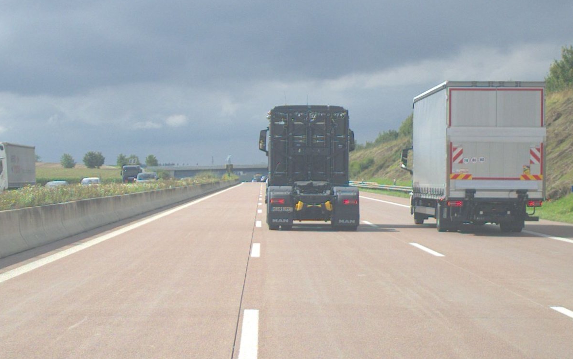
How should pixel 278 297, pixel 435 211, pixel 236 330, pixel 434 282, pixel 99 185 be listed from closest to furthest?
pixel 236 330 < pixel 278 297 < pixel 434 282 < pixel 99 185 < pixel 435 211

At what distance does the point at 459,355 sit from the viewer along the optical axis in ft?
45.6

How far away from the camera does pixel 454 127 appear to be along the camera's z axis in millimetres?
40957

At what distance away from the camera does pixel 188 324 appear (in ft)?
54.7

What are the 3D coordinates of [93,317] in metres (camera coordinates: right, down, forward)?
(-2.02, 1.44, 17.19)

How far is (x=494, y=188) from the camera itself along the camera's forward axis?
41056mm

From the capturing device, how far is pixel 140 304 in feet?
61.6

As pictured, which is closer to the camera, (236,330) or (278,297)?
(236,330)

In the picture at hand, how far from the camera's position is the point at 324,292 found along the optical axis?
20876 mm

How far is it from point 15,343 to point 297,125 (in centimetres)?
3363

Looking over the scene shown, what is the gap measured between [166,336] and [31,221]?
1760cm

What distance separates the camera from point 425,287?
2206 cm

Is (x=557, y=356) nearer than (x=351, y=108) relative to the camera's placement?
Yes

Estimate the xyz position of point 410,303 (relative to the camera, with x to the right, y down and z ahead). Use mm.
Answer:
(1450, 1440, 19351)

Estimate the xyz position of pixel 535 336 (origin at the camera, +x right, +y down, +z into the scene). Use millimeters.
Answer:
(2345, 1461, 15524)

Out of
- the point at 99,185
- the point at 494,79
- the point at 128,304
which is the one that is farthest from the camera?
the point at 99,185

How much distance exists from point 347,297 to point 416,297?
848 mm

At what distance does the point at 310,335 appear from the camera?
1551 cm

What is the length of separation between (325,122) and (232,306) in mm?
29574

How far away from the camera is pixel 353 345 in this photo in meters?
14.5

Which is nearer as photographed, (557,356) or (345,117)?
(557,356)

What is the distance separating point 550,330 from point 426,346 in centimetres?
208

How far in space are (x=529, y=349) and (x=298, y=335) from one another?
226 centimetres
